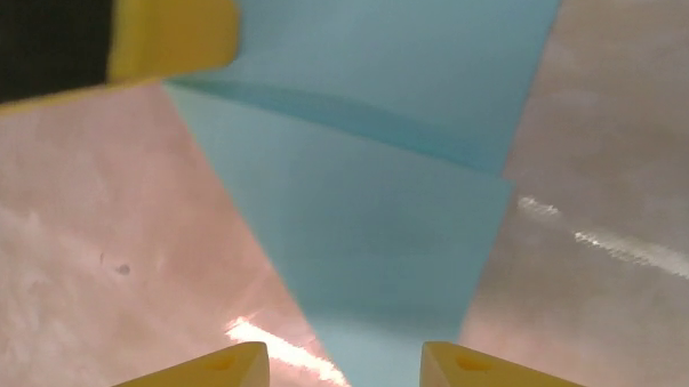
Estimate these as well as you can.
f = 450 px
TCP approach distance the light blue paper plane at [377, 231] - 52 mm
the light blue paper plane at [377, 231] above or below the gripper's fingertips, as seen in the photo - above
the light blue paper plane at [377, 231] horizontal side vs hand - right
